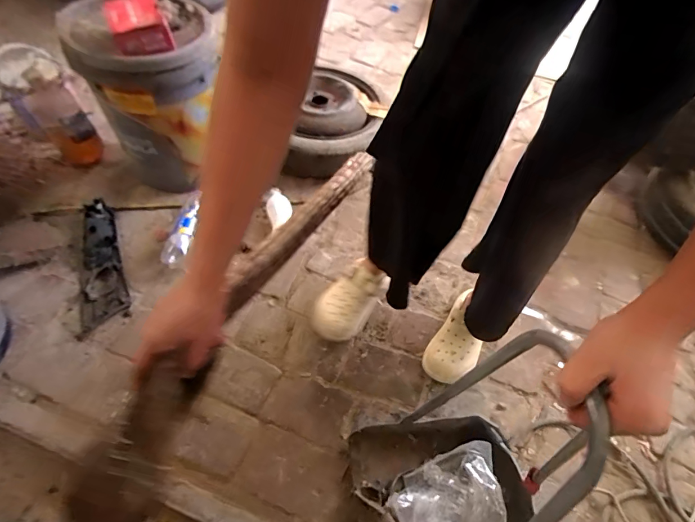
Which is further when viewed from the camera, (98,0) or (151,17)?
(98,0)

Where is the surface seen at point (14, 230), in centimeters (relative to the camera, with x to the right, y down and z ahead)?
(-70.3, -6.2, 94.0)

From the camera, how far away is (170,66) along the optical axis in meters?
0.890

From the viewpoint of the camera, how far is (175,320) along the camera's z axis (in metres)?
0.438

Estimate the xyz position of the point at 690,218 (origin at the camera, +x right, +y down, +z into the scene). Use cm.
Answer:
(97.8, -11.8, 107.0)

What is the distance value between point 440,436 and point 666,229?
0.957 m

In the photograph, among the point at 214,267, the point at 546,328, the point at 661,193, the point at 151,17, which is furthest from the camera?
the point at 661,193

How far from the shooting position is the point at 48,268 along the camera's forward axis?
3.078ft

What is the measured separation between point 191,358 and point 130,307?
539mm

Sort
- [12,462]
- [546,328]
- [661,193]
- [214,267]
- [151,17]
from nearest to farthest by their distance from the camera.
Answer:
1. [214,267]
2. [12,462]
3. [151,17]
4. [546,328]
5. [661,193]

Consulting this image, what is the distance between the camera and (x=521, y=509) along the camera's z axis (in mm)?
699

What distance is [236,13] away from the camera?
33.9 cm

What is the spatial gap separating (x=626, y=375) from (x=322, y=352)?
2.186 ft

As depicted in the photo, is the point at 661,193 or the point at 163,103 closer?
the point at 163,103

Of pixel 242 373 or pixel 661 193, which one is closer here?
pixel 242 373

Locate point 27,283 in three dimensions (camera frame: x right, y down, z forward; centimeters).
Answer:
(-66.1, 5.1, 91.4)

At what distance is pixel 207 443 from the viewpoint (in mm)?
745

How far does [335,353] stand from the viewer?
2.842 ft

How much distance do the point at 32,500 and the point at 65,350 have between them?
10.37 inches

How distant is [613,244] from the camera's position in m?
1.128

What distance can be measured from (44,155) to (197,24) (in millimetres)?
487

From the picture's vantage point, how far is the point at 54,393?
2.614ft

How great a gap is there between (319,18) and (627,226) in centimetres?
122.2
